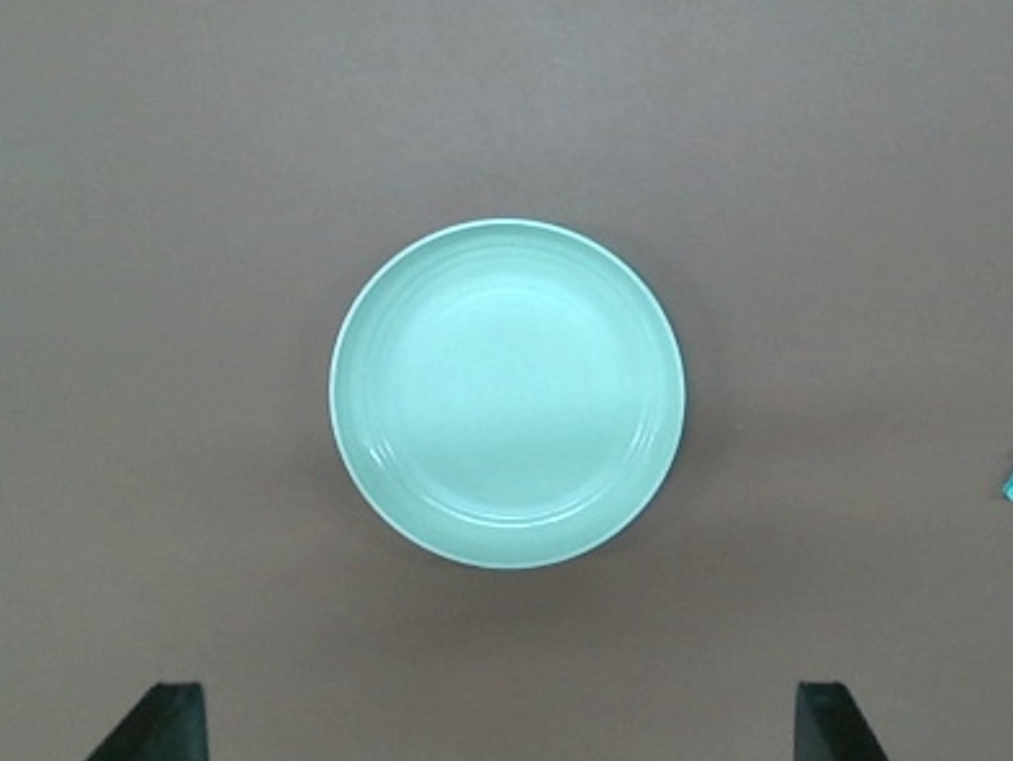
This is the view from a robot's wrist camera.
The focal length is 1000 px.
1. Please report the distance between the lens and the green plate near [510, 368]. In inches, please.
22.5 in, roughly.
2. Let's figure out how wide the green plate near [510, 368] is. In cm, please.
Probably around 19.6 cm.
